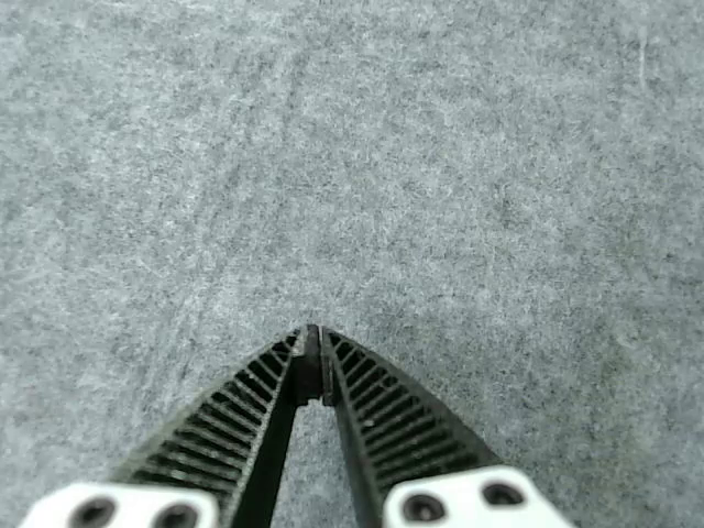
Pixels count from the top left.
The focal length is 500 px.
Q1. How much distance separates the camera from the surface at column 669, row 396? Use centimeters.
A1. around 14 centimeters

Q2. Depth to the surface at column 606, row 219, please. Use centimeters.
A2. around 15 centimeters

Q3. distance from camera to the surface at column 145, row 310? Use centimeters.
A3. around 16 centimeters

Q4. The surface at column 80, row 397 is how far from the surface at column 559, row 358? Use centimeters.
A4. around 14 centimeters

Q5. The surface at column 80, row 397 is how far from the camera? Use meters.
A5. around 0.15 meters

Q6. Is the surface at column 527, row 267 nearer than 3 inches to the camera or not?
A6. no

